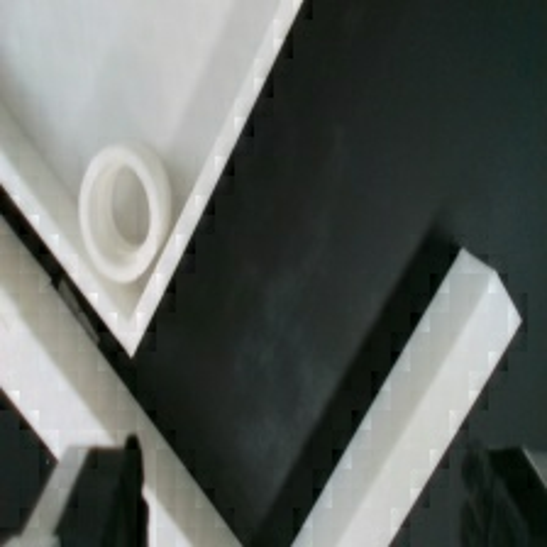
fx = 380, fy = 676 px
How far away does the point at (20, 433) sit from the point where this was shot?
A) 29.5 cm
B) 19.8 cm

B)

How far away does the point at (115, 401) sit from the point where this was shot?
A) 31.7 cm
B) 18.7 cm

B)

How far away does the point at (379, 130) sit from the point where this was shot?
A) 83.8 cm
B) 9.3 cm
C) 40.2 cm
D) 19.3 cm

D)

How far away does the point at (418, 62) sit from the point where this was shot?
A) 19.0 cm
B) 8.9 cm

A)

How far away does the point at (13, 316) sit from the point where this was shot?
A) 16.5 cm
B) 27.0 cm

A)

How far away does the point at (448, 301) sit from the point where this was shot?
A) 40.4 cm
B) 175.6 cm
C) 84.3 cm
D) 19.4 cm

D)

